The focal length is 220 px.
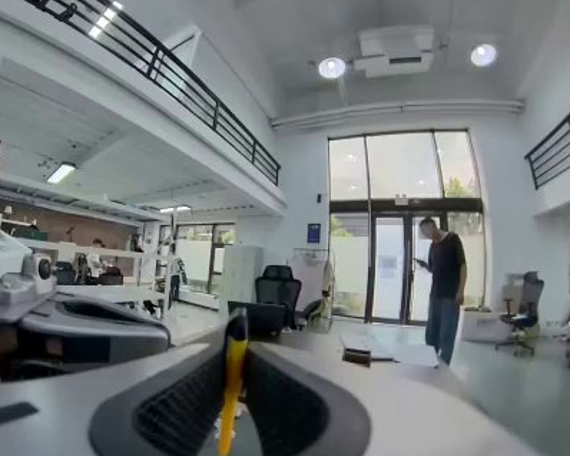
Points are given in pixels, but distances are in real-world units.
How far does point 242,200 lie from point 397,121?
3.85 m

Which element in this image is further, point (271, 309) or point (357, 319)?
point (357, 319)

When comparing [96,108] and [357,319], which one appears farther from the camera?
[357,319]

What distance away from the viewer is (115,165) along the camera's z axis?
2561mm

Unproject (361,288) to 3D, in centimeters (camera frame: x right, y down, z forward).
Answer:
(162.5, 125.2, 446.1)

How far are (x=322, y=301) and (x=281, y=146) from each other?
3584 millimetres

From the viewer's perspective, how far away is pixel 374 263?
14.678ft

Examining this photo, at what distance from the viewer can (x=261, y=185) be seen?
11.894 feet

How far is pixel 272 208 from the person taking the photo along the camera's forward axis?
417.8 cm

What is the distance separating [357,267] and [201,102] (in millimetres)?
4220

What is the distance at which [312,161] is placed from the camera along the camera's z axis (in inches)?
190.87

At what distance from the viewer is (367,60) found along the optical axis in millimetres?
3490

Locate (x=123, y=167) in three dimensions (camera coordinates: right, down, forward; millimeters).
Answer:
(-2423, -972, 2665)

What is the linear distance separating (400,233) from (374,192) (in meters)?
0.99

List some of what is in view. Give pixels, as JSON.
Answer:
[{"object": "slim yellow utility knife", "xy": [229, 395]}]

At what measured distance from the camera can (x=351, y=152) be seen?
193.12 inches

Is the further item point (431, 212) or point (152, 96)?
point (431, 212)

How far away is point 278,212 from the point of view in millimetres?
4473
